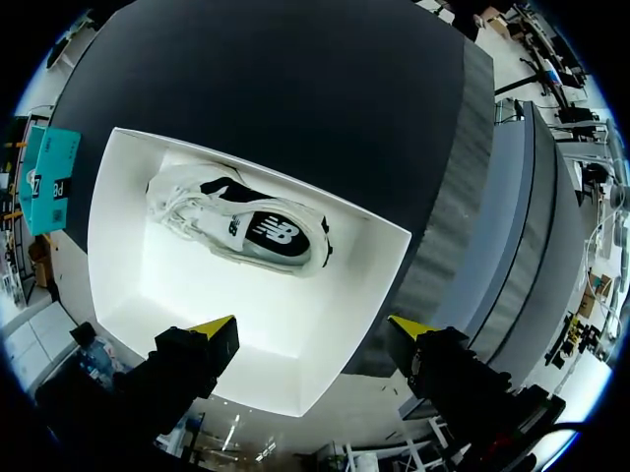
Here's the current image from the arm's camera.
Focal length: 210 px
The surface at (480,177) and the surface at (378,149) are 255 millimetres apart.
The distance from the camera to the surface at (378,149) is 302 millimetres.
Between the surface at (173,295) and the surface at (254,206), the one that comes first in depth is the surface at (254,206).
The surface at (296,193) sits 304 millimetres from the camera.
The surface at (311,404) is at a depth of 226 millimetres.
